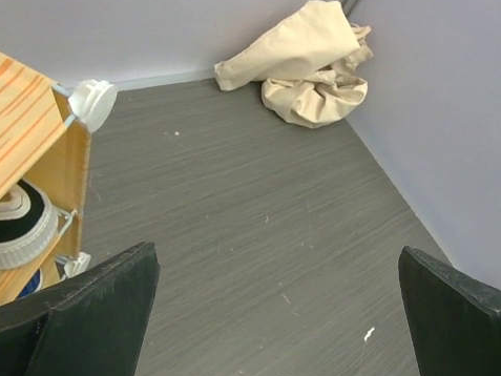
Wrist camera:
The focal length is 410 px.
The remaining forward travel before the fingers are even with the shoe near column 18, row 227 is 0.104m.
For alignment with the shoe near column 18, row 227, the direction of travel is left.
